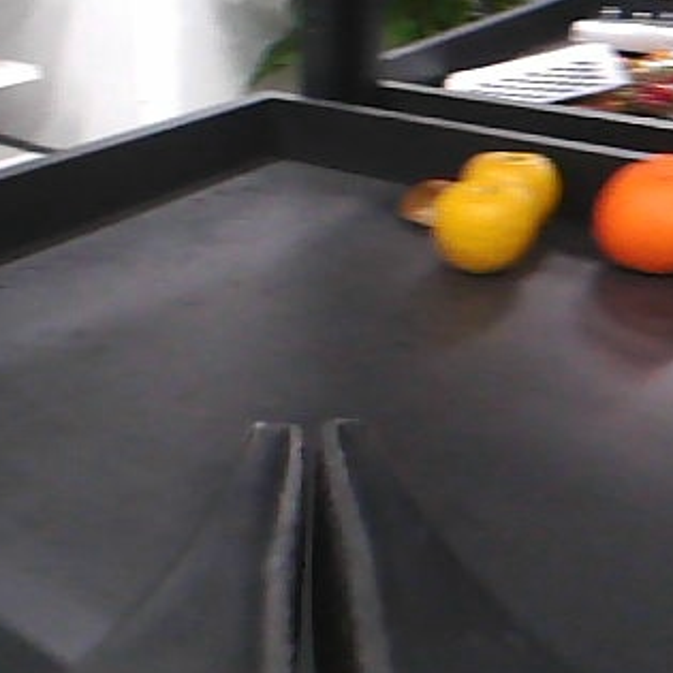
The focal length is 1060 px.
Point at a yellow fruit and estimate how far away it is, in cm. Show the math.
Position in the image: (486, 227)
Edge pixels: (434, 226), (539, 226)
Size in the image = 539 − 434 = 105 px
True size ≈ 9.0 cm
Distance from the camera = focal length × true size ÷ size in the image = 1060 × 9.0 ÷ 105 = 90.9 cm
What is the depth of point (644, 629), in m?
0.499
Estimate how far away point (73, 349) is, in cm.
76.2
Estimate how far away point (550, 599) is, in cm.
51.9
